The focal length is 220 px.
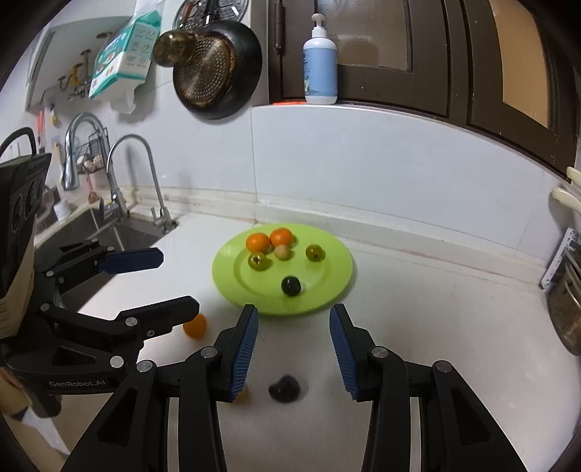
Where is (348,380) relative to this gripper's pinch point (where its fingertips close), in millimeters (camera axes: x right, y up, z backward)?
(20, -13, 57)

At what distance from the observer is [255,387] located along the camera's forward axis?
20.2 cm

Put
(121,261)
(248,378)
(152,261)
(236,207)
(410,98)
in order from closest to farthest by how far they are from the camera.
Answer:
(121,261) → (152,261) → (248,378) → (410,98) → (236,207)

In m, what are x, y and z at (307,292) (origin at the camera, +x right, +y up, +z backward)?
(0.019, -0.058, -0.307)

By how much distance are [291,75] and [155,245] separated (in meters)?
0.46

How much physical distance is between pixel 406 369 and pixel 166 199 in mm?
679

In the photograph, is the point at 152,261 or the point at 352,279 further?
the point at 352,279

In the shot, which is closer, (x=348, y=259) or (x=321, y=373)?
(x=321, y=373)

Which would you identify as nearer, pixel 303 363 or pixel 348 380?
pixel 348 380

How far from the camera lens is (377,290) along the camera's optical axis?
318 mm

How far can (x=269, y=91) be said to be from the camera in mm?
385

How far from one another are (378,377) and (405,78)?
454 millimetres

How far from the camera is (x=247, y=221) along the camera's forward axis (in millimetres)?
493

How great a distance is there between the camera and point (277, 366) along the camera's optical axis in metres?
0.23

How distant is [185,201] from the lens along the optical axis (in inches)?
21.33

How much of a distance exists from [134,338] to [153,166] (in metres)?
0.46

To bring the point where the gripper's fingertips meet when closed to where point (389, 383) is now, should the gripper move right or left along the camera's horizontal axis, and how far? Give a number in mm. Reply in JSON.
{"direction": "right", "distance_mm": 30}

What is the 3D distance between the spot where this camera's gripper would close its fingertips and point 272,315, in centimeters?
16.5

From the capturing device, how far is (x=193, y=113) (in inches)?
15.72

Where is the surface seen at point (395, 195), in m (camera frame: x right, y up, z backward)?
(0.181, 0.097, -0.360)

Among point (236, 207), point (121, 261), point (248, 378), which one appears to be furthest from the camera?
point (236, 207)

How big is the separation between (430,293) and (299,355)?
0.23m

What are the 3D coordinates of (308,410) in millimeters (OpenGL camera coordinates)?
(15, -159, -181)

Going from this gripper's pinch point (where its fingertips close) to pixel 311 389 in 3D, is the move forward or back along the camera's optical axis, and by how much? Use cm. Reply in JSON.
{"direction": "forward", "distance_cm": 7.2}

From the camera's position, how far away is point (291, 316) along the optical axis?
283 millimetres

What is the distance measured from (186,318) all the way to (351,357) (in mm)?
98

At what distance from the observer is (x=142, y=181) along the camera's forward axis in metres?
0.59
